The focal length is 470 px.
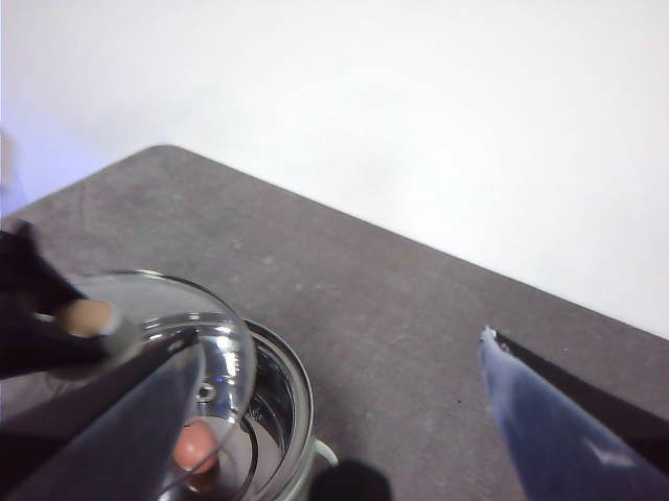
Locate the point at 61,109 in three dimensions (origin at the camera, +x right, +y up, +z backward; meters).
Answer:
(-0.685, 0.341, -1.152)

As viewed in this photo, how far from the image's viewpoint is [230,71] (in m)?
0.878

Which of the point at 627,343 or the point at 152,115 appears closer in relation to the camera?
the point at 627,343

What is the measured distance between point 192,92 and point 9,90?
62.6 cm

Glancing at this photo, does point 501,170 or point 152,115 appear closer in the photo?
point 501,170

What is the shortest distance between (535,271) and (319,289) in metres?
0.367

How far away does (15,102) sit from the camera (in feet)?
4.032

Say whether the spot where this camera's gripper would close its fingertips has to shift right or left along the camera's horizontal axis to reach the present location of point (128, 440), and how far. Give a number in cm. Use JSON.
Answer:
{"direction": "left", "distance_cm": 4.1}

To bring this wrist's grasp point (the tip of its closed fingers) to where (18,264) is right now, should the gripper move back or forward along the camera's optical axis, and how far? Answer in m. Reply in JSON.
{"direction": "forward", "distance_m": 0.130}

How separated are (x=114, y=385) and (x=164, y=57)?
0.979m

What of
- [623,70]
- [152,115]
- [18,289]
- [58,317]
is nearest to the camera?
[18,289]

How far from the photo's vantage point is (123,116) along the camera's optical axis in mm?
1071

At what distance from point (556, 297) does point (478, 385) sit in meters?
0.254

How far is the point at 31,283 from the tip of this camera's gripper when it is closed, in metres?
0.227

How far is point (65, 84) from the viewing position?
109.5 centimetres

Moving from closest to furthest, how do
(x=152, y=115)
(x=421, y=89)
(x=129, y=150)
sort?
1. (x=421, y=89)
2. (x=152, y=115)
3. (x=129, y=150)

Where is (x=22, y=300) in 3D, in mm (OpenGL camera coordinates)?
(-182, -29, -268)

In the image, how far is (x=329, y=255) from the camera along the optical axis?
82.1 centimetres

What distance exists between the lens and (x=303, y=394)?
1.477 ft

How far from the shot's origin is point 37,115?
121.2 cm

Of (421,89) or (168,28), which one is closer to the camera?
(421,89)

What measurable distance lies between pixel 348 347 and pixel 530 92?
0.436 meters

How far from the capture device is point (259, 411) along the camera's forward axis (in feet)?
1.701

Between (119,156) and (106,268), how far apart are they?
1.674ft

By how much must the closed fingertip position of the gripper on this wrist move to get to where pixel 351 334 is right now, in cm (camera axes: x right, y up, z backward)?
(1.3, -10.0, -55.6)

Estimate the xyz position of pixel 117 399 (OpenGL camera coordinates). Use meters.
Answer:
(-0.042, -0.028, -0.088)

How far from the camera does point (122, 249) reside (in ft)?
2.559
